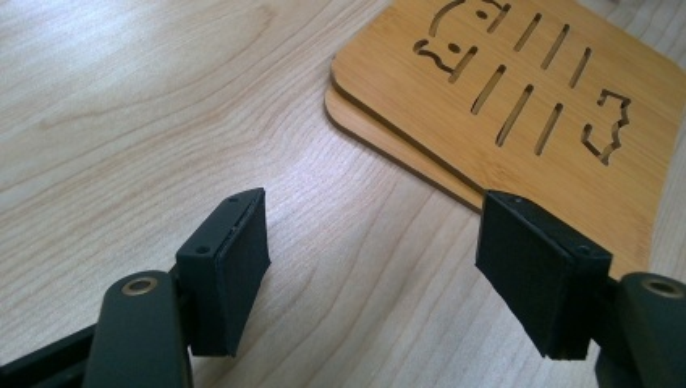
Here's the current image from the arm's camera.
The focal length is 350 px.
> depth from camera for the surface at 377,371
Give it in inches. Leave out the unit.
4.1
> depth from camera for the surface at 272,236
Give it in inches. Leave out the unit.
4.5
> depth from camera for the surface at 494,118
Give it in inches. Leave out the unit.
5.6
> depth from camera for the surface at 188,156
Give it in inches. Leave out the unit.
4.7
> depth from camera for the surface at 167,222
Give it in inches. Leave out the unit.
4.3
> depth from camera for the surface at 225,212
Give it in inches. Leave out the unit.
3.2
> please estimate depth for the surface at 348,220
Give it in inches. Leave out the unit.
4.8
> What's the straight distance from the surface at 225,212 over to the surface at 272,236, in inches? Leave out the unit.
1.3
